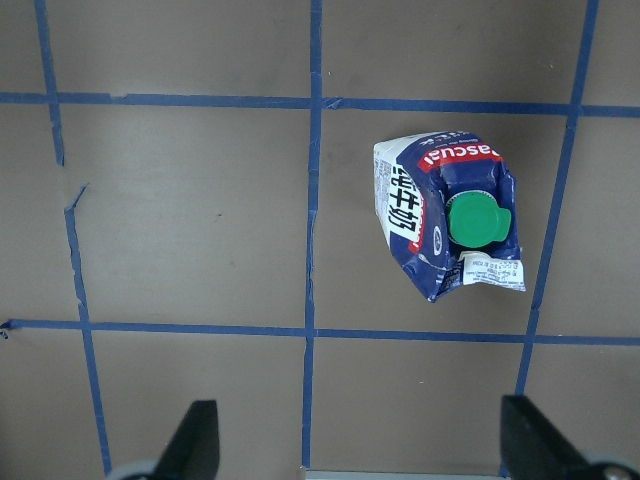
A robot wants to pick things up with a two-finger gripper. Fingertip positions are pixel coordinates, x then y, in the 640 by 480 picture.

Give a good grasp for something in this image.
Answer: [[395, 271], [525, 251]]

